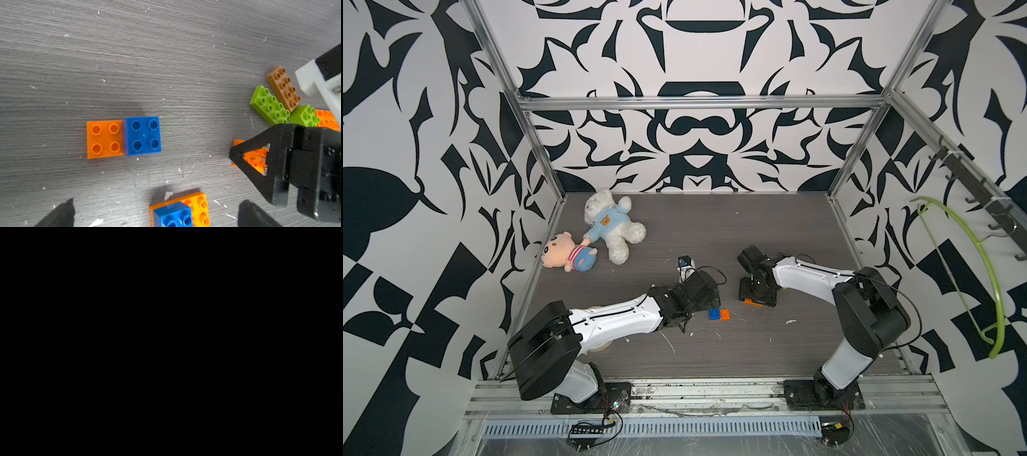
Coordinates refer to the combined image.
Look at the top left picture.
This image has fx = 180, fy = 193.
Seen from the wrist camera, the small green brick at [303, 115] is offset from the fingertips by 23.3 cm to the right.
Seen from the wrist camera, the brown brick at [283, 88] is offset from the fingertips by 20.1 cm to the right.
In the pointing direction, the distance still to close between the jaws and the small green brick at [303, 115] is 17.9 cm.
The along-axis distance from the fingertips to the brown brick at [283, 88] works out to 19.6 cm.
